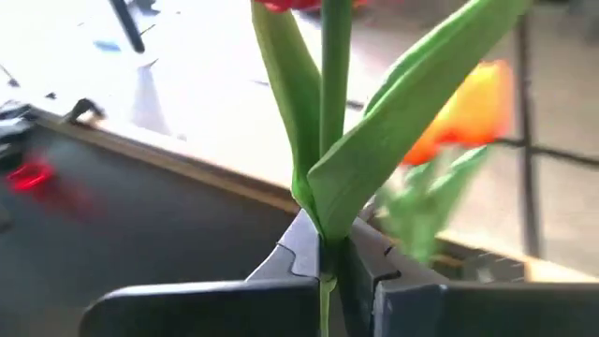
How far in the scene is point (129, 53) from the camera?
8.008 ft

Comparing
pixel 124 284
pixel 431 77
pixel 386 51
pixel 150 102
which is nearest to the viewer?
pixel 431 77

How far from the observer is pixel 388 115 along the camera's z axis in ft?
0.258

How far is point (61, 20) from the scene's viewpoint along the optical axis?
9.520ft

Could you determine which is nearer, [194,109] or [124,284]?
[124,284]

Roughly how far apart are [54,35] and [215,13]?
4.754ft

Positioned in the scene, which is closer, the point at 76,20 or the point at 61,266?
the point at 61,266

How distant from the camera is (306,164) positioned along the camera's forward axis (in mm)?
91

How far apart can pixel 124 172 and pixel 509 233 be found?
5.095 feet

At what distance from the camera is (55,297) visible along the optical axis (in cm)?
40.1

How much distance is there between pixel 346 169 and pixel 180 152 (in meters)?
0.523

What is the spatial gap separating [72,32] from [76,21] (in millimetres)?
198

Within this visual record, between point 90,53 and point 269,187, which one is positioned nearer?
point 269,187

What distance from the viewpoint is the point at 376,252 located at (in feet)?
0.234

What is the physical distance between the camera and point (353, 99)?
204.3 centimetres

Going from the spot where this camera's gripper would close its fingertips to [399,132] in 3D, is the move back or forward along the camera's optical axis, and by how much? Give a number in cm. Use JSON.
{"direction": "back", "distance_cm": 2.8}

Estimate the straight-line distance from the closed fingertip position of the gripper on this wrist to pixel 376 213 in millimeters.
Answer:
343

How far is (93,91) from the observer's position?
217.9 centimetres

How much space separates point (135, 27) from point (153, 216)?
240.7 centimetres

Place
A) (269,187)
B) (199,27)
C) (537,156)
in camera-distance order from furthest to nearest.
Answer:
(199,27)
(537,156)
(269,187)

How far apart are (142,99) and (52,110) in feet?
5.403

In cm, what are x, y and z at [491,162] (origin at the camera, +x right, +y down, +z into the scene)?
(102.8, -3.6, 166.9)

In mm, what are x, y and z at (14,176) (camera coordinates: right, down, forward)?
(-480, 13, 497)

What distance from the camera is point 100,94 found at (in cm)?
215.3

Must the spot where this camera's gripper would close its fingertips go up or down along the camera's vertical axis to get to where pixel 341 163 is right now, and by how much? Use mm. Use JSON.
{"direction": "up", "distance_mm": 20}

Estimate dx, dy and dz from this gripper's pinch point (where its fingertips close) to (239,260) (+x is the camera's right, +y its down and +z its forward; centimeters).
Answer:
(-10.5, 11.2, 32.3)

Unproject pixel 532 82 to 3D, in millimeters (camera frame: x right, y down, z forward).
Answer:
(1608, -611, 2140)
